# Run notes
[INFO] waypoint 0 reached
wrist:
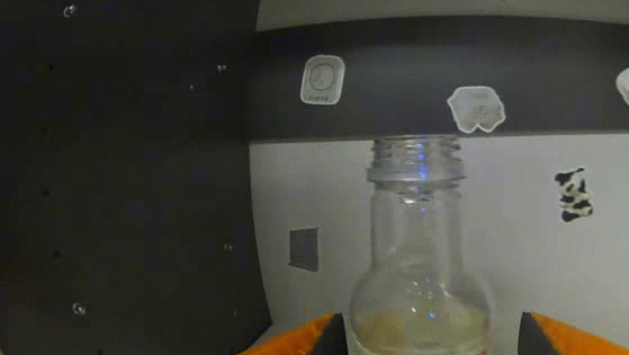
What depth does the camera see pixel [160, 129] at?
It's 21.4 centimeters away.
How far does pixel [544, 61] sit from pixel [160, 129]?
Just about 29.5 centimeters.
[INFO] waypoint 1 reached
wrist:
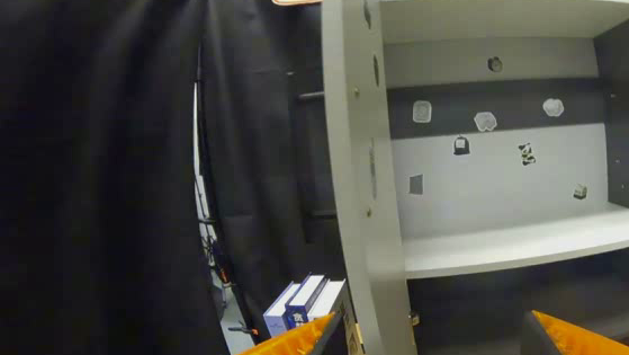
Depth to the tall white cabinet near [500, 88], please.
Roughly 64.4 centimeters from the viewpoint.
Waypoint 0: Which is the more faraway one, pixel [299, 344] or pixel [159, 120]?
That would be pixel [159, 120].
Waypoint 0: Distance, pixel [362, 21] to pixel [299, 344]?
Approximately 27.6 centimeters.
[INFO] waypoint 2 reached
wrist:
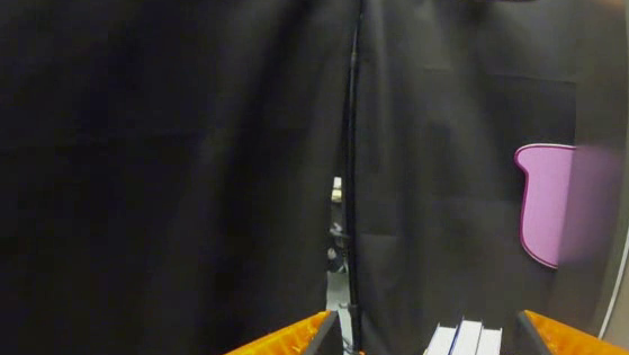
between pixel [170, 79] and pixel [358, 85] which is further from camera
Pixel [358, 85] lies farther out.
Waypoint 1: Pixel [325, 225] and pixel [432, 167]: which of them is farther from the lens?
Pixel [325, 225].
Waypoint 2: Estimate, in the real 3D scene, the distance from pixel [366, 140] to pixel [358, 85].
About 12.2 centimeters apart.
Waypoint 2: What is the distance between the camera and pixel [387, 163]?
I'd estimate 68.0 centimeters.
